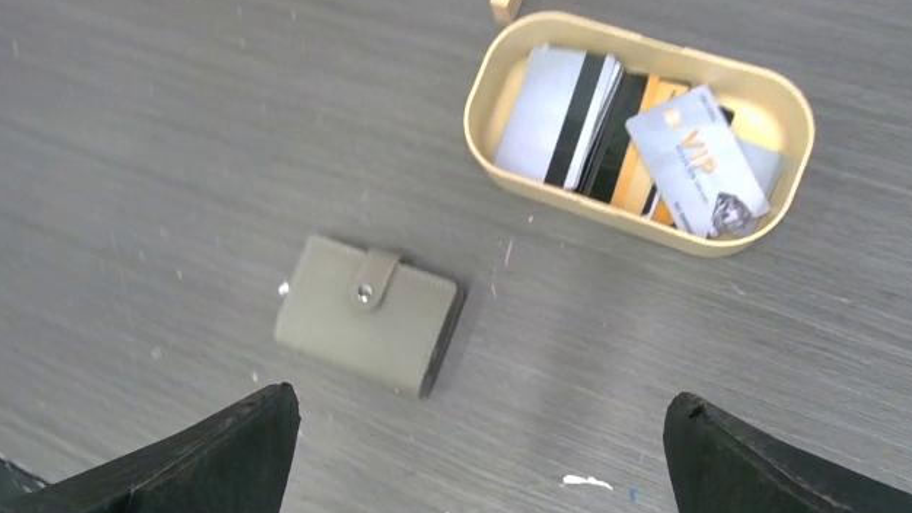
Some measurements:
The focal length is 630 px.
### Edge to edge, how wide is the card holder at column 372, row 309, in cm? Reply in plain English.
The real width of the card holder at column 372, row 309 is roughly 7.7 centimetres.

### What's the depth of the card holder at column 372, row 309 in this frame, in cm? Reply in plain English.
The range from the camera to the card holder at column 372, row 309 is 38.8 centimetres.

### Estimate the physical length of the card holder at column 372, row 309 from the picture. [cm] Reply in plain English.
Based on the photo, the length of the card holder at column 372, row 309 is estimated at 10.9 centimetres.

